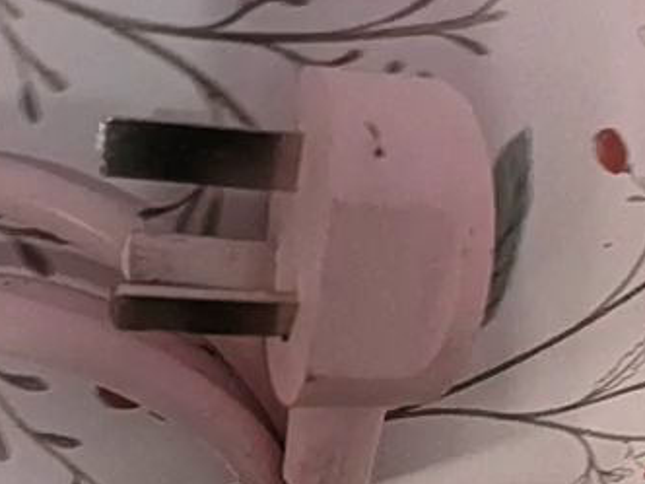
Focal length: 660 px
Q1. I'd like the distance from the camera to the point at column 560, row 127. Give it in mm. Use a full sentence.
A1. Measured from the camera, the point at column 560, row 127 is 93 millimeters away.

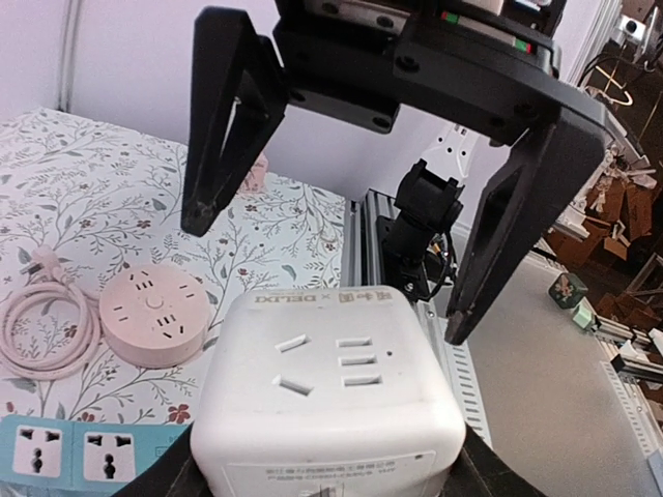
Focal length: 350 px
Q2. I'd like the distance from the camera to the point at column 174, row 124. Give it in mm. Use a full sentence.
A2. Measured from the camera, the point at column 174, row 124 is 651 millimeters away.

